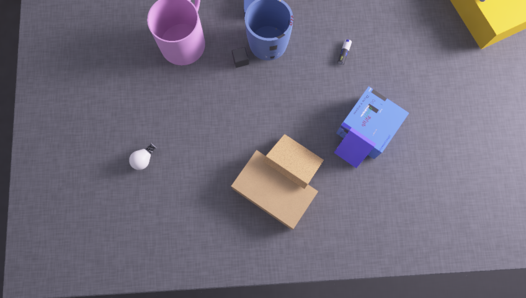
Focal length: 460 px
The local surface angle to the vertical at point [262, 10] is 2°.
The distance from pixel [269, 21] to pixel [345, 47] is 15.8 centimetres.
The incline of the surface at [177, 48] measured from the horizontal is 90°.
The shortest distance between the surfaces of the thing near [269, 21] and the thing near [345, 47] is 10.4 centimetres.
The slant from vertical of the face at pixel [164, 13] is 0°.
